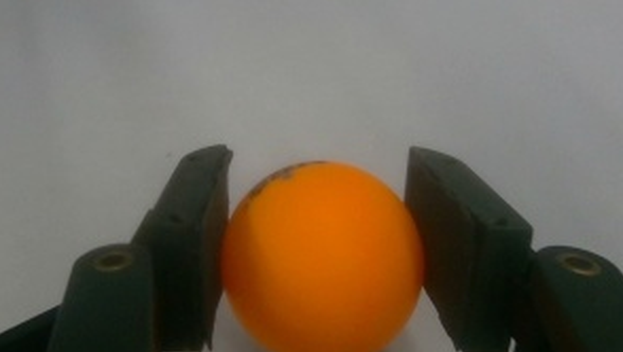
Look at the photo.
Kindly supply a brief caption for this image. Orange ball between dark gripper jaws
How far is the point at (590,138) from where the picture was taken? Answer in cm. Relative to the camera, the point at (590,138) sits at a depth of 15.8 centimetres.
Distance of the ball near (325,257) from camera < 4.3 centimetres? No.
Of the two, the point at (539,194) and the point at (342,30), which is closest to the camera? When the point at (539,194) and the point at (342,30) are compared by distance to the camera, the closer is the point at (539,194).
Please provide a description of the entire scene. A bright orange ball is positioned between the two dark jaws of a gripper, at the lower centre of the view. The ball has a dark, scuffed mark near its upper left edge. The background is a plain, pale grey surface with no other objects in view.
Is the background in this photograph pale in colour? Yes, the background is a pale grey.
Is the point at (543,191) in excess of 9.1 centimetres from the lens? Yes.
